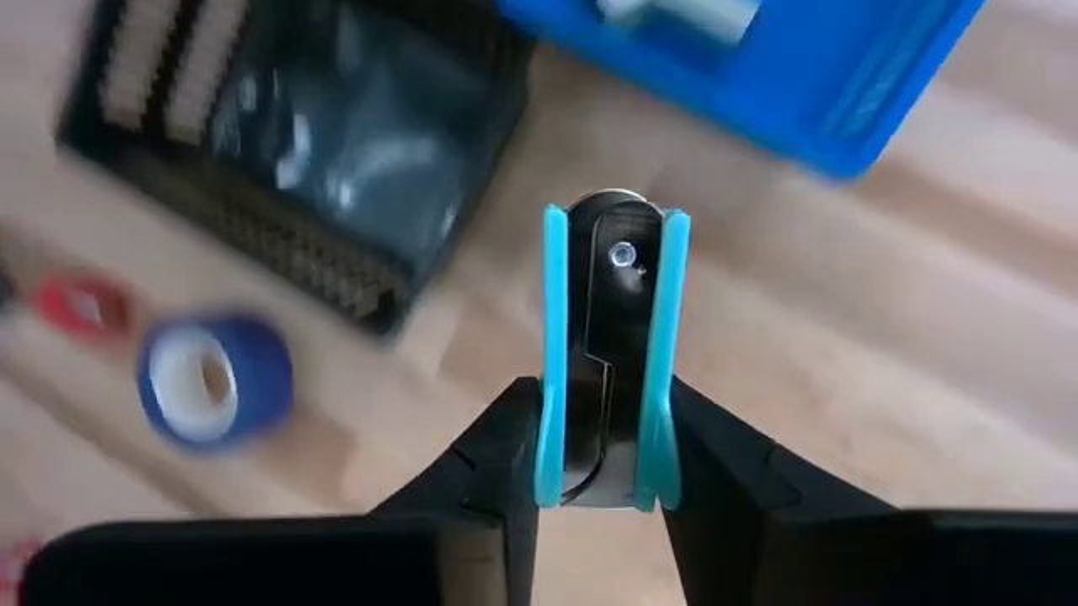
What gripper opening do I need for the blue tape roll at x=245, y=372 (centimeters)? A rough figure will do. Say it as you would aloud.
six centimetres
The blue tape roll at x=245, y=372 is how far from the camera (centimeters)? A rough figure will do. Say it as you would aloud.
twenty-three centimetres
